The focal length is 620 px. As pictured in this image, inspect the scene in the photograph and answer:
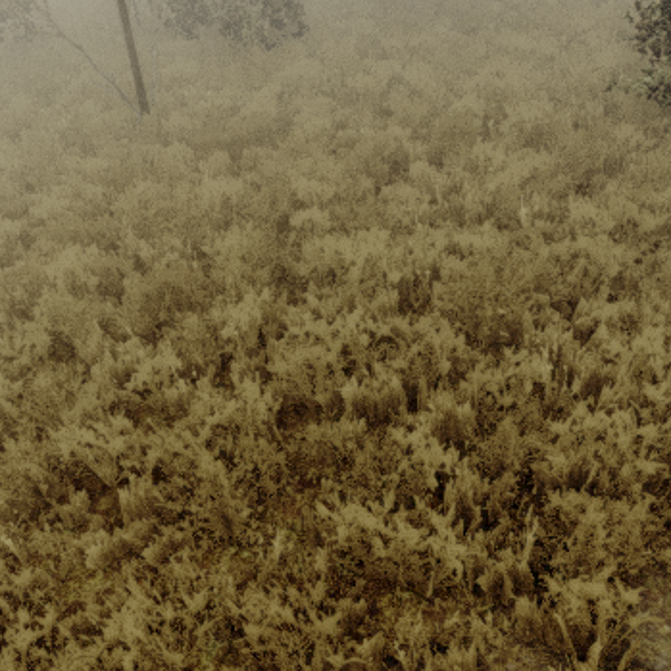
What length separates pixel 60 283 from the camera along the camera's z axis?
6068mm

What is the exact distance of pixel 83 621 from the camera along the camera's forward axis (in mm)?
3600

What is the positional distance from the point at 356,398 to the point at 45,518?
8.06ft

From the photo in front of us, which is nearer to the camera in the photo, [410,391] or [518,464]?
[518,464]

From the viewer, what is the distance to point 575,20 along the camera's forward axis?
12.7m

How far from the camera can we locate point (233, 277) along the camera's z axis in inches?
223

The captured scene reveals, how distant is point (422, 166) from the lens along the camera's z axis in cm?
787

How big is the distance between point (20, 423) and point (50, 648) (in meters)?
2.06

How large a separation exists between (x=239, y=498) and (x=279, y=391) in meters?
1.23

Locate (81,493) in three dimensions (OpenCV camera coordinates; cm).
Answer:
(-181, 112, 425)

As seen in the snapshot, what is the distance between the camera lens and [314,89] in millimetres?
10996

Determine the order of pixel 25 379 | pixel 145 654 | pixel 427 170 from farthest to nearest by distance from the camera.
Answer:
pixel 427 170, pixel 25 379, pixel 145 654

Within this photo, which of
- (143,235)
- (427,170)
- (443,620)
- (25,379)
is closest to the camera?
(443,620)

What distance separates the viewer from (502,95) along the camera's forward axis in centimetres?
993

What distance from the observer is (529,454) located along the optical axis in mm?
4327

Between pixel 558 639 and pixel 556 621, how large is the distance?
0.34 feet

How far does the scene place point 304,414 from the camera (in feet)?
16.5

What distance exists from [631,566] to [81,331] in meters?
4.82

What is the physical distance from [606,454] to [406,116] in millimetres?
6545

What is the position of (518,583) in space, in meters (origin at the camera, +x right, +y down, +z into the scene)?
(1.09, 1.49, 3.68)

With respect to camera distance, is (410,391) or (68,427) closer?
(68,427)

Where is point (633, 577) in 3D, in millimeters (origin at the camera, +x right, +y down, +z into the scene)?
(1769, 1451, 3686)

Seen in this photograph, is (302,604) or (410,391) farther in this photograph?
(410,391)
